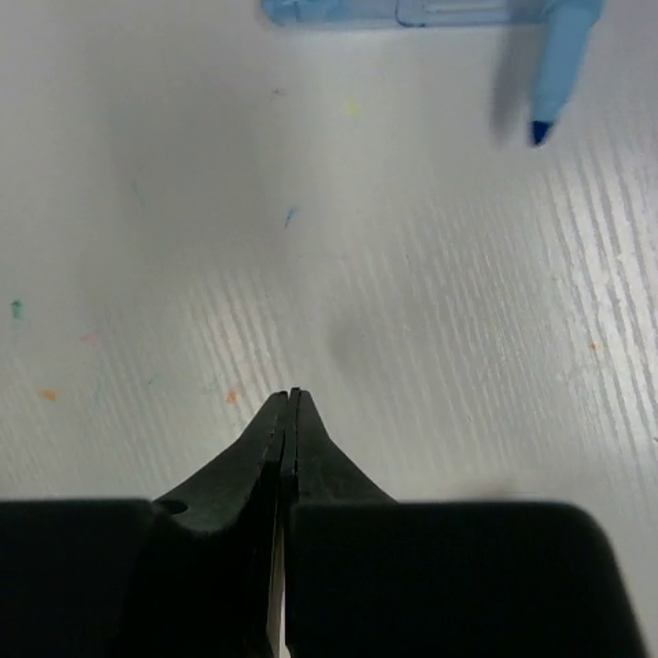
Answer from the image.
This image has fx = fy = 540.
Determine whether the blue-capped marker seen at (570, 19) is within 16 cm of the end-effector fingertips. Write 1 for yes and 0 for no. 1
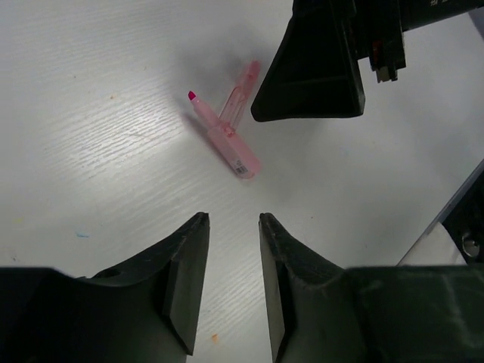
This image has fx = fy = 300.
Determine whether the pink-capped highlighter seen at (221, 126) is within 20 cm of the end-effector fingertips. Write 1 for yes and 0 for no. 1
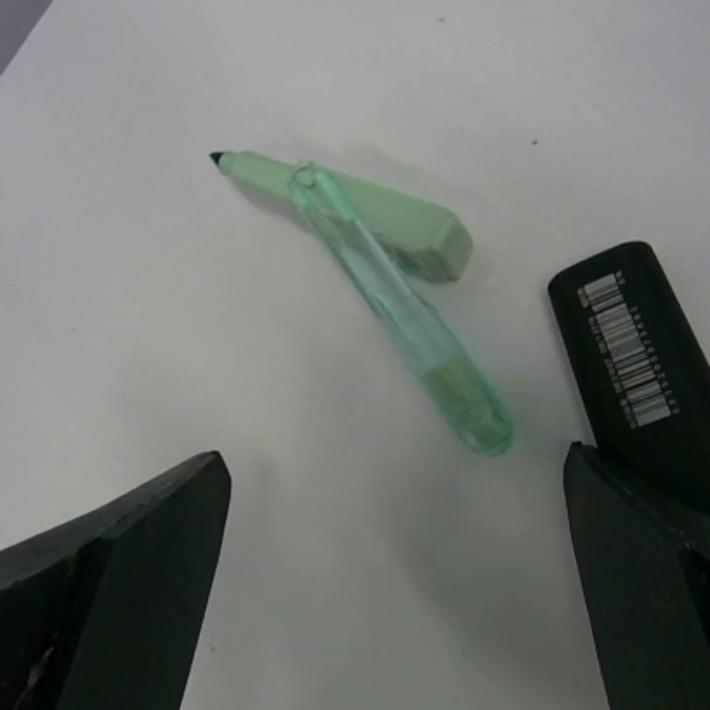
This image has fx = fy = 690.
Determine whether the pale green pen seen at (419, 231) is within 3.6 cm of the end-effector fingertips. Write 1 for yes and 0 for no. 0
